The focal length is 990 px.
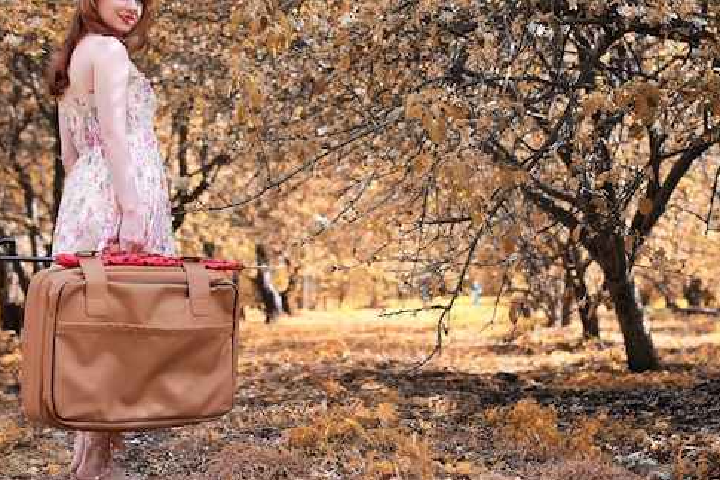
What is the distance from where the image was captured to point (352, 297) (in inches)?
1864

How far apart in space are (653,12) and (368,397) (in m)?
4.17

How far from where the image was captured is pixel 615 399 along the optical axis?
735cm

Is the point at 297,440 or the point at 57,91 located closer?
the point at 57,91

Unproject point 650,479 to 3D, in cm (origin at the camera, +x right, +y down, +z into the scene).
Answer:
(127, 104, 433)

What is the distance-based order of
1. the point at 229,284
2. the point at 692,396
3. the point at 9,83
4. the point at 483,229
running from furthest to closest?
the point at 9,83 > the point at 692,396 > the point at 483,229 > the point at 229,284

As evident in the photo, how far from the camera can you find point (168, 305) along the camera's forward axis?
331 centimetres

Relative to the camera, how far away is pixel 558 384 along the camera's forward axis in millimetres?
8577

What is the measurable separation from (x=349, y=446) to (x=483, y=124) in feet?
5.88

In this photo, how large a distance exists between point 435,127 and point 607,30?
1.93 meters

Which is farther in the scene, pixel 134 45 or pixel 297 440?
pixel 297 440

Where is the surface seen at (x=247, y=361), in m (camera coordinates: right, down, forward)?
(-1.26, 1.36, 11.06)

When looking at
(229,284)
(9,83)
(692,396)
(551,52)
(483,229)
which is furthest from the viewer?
(9,83)

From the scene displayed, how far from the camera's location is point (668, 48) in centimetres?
731

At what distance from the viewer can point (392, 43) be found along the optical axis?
5219mm

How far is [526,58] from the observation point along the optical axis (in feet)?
21.2

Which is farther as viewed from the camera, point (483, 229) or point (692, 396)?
point (692, 396)

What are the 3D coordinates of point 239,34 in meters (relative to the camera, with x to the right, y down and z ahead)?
(-0.86, -1.46, 7.01)

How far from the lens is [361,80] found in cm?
570

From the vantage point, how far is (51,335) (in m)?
3.14

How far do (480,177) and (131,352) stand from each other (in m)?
1.40

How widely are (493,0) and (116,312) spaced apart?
2.42 metres

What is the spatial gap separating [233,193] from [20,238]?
3683mm
